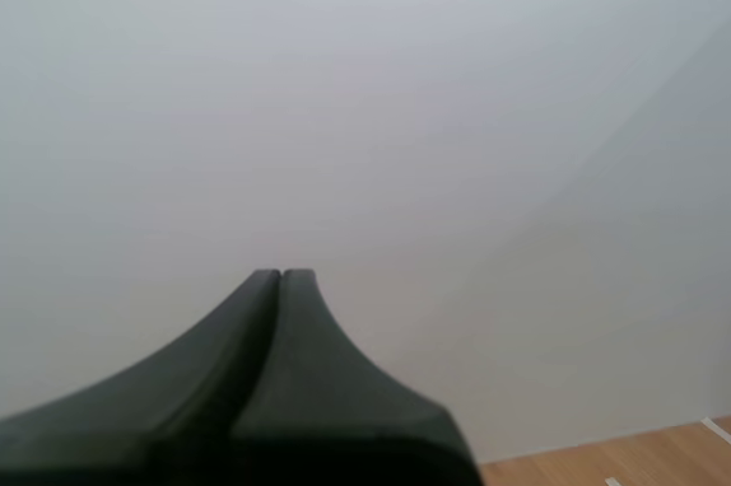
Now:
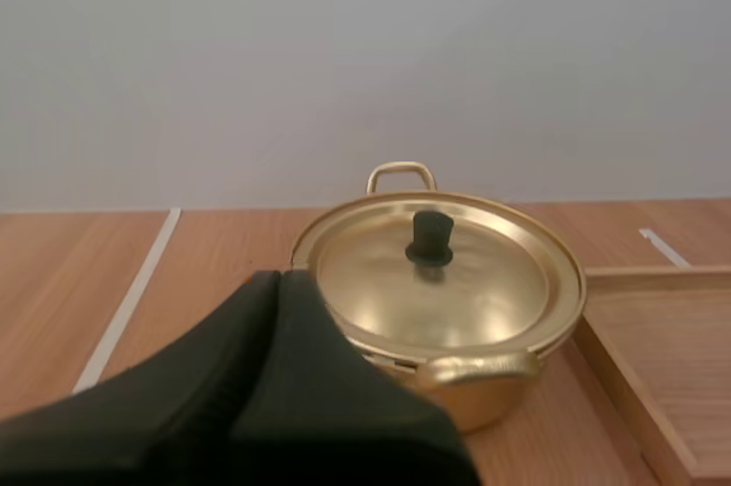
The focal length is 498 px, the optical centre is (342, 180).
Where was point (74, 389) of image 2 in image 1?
out of view
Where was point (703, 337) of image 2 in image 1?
out of view
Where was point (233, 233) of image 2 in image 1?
out of view
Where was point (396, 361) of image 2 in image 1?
out of view
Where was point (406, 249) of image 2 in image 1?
out of view
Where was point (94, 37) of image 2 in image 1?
hidden
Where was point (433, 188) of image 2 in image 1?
out of view
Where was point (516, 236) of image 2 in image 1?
out of view
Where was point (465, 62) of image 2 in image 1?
[431, 357]
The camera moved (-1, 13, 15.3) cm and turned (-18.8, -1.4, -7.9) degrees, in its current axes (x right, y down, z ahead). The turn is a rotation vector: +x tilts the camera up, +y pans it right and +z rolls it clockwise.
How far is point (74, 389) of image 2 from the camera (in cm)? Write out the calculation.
In image 1: out of view, so can't triangulate
Depth ≈ 29.7 cm
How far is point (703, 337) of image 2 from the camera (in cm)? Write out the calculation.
In image 1: out of view, so can't triangulate
Depth ≈ 32.2 cm
